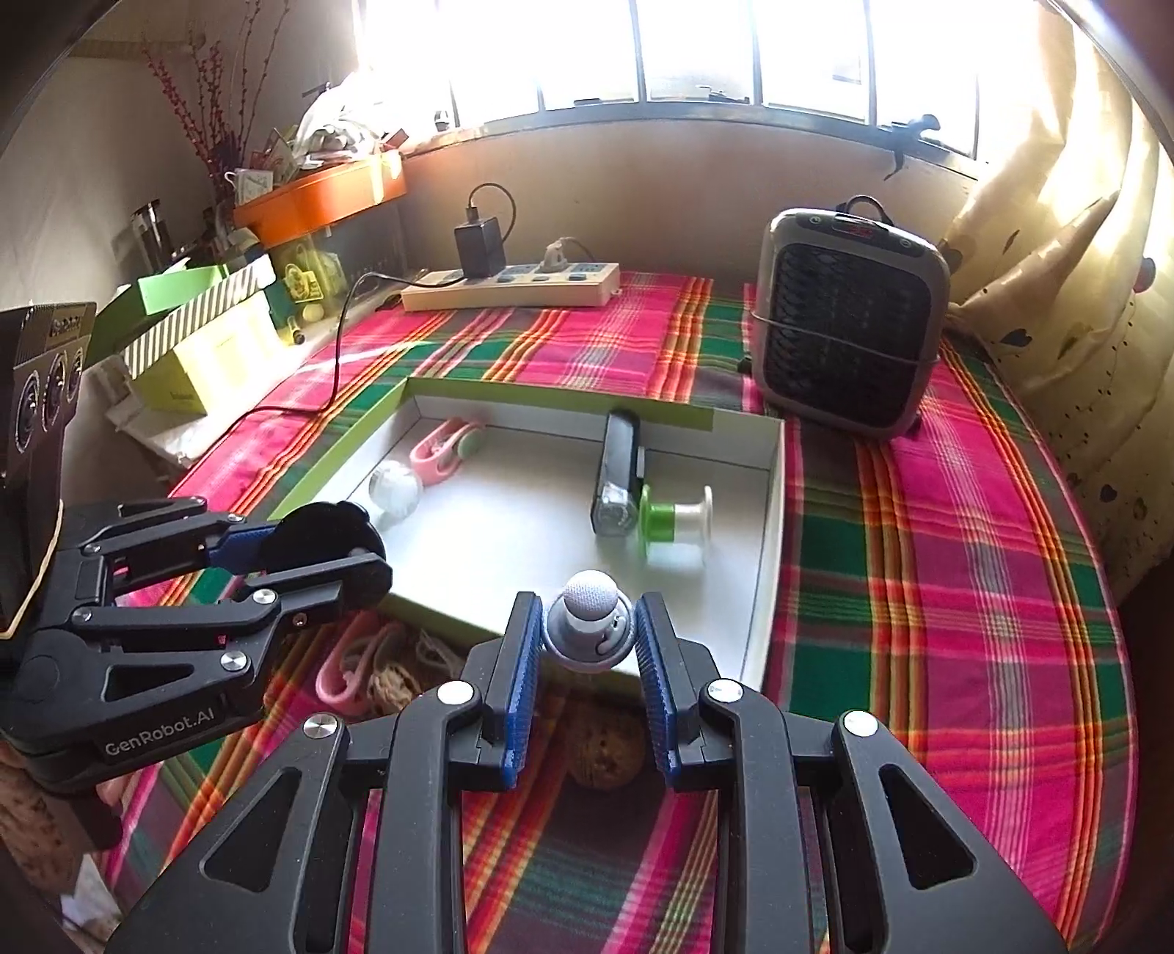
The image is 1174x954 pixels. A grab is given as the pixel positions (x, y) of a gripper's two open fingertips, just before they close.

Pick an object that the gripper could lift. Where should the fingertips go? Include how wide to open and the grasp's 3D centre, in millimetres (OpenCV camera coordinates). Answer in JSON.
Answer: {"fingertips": [[669, 590], [680, 498]], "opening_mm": 53, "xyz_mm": [42, 22, 202]}

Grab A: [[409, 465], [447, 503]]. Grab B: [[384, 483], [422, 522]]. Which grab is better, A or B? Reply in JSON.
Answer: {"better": "B", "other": "slips"}

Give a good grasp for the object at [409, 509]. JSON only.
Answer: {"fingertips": [[363, 495], [411, 538]]}

